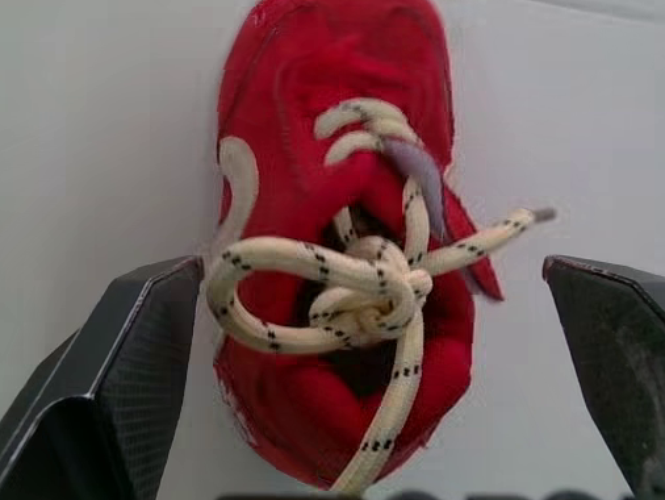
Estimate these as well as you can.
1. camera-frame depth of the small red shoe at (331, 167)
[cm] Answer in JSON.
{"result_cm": 10.2}
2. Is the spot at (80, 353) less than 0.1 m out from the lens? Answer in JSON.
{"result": true}
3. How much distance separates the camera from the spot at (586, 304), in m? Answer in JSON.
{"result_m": 0.086}
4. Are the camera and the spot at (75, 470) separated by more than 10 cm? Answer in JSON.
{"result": false}
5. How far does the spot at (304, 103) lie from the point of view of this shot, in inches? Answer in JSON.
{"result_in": 4.6}
